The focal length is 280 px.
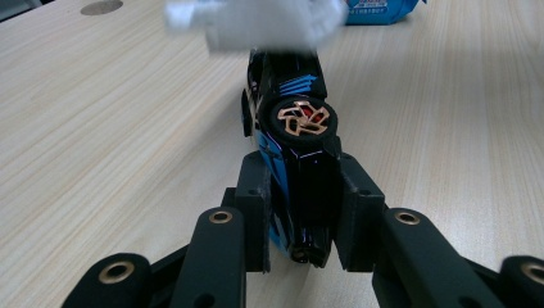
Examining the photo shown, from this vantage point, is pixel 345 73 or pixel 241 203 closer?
pixel 241 203

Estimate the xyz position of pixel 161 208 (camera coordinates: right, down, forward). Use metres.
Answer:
(-0.057, 0.029, 0.145)

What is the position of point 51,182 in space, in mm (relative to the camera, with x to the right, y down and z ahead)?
(-127, 17, 160)

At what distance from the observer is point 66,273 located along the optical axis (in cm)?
12.4

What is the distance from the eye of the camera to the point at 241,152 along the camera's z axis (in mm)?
169

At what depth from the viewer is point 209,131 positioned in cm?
18.2

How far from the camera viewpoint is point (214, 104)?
0.20 metres

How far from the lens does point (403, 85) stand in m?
0.20

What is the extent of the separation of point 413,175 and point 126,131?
181 mm

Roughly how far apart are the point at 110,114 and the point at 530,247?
252 millimetres

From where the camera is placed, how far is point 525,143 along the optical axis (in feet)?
0.53

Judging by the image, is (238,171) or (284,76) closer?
(284,76)

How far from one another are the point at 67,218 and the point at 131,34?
21.6 cm

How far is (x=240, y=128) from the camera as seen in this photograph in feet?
0.60

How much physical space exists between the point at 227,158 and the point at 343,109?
0.281 feet

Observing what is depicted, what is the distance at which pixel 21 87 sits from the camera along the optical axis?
0.751ft
